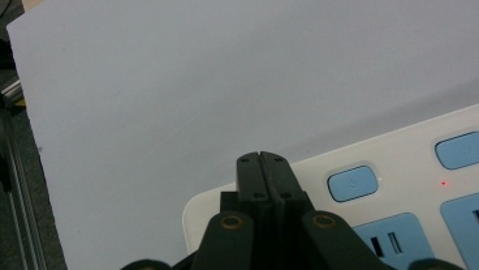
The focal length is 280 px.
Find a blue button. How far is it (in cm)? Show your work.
Position in the image: (465, 150)
Opposite edges: (460, 135), (468, 164)
Span in the image = sqrt((468 - 460)^2 + (164 - 135)^2) = 30 px
Real span ≈ 1.1 cm
Distance from the camera = focal length * real span / span in the image = 280 * 1.1 / 30 = 10.3 cm
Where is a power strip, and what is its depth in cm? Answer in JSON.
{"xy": [426, 174], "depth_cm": 10.6}
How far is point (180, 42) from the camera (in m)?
0.19
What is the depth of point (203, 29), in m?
0.18
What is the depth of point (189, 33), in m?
0.19
